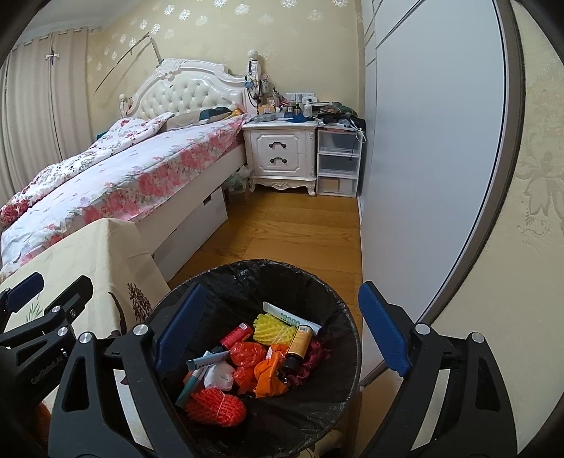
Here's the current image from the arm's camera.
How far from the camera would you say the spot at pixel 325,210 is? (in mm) 1464 mm
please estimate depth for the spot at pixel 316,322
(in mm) 288 mm
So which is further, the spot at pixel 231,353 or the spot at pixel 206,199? the spot at pixel 206,199
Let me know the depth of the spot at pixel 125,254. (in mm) 331 mm
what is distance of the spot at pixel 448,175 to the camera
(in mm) 255 mm
